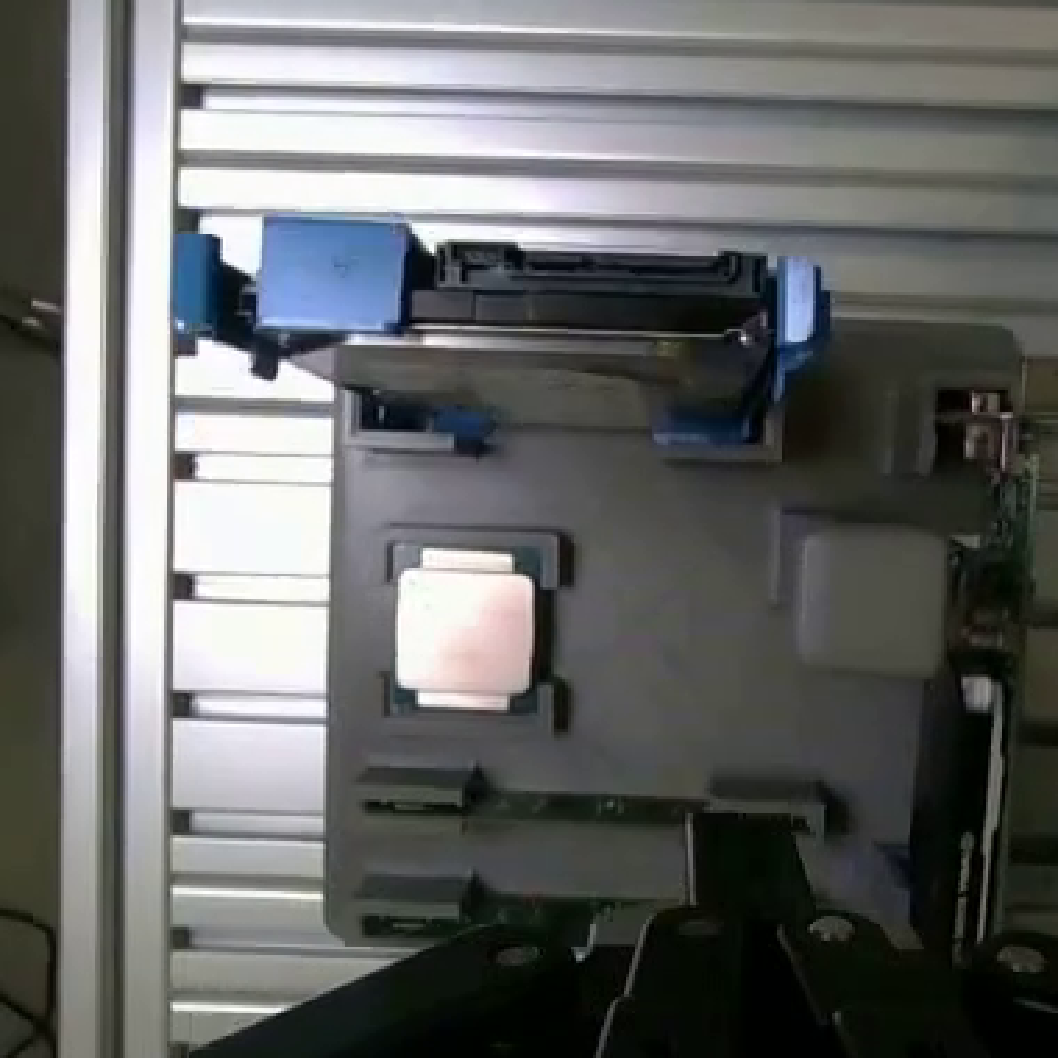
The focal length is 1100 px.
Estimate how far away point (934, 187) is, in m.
0.35
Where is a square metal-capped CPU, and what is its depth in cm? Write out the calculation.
Location: (463, 619)
Endpoints: (395, 634), (534, 641)
Apparent span = √((534 − 395)² + (641 − 634)²) = 139 px
Real span ≈ 4.3 cm
Depth = focal length × real span / apparent span = 1100 × 4.3 / 139 = 34.0 cm
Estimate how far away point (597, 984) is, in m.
0.10
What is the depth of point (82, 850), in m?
0.37
